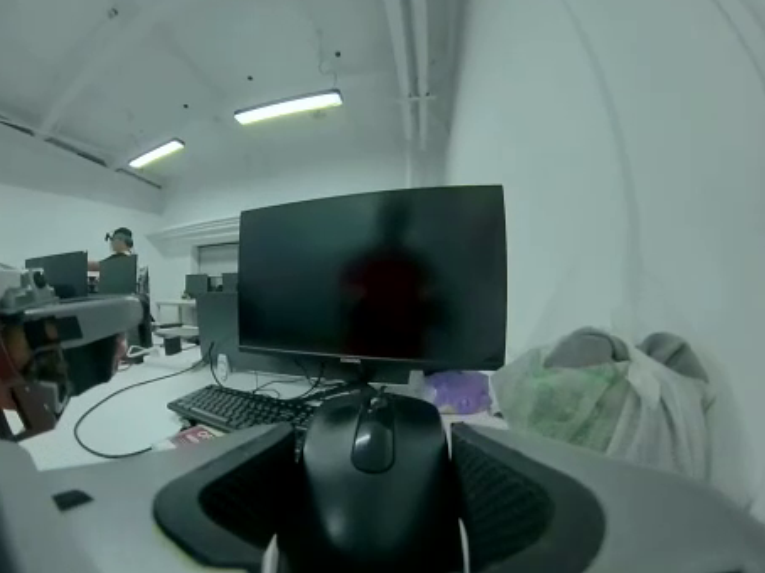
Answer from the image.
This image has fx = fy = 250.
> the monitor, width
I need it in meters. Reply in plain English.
Edge to edge, the monitor spans 0.359 meters.
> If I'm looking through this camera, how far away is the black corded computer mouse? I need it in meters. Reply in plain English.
The black corded computer mouse lies at roughly 0.062 meters from the camera.
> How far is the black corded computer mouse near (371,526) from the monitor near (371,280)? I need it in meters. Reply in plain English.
The segment joining the black corded computer mouse and the monitor has a length of 0.471 meters.
